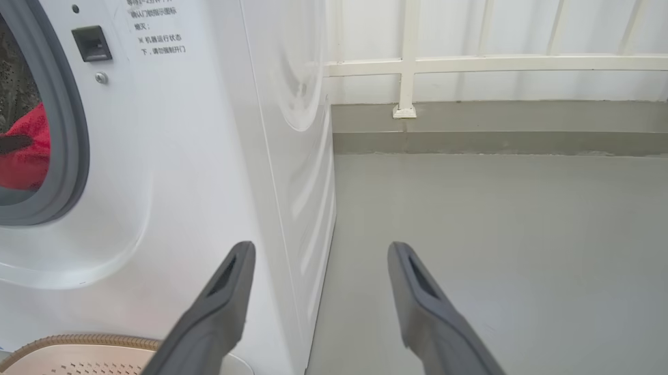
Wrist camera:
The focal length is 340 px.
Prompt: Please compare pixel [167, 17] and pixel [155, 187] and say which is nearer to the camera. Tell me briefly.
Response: Should be pixel [167, 17].

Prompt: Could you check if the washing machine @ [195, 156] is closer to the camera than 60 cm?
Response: Yes

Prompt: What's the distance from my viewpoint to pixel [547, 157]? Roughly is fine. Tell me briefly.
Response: That's 106 cm.

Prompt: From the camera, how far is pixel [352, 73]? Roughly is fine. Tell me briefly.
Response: I'd estimate 117 cm.

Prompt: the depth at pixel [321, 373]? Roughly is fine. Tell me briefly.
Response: I'd say 50 cm.

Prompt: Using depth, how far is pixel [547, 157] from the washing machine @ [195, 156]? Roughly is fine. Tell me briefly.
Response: Somewhere around 110 cm.

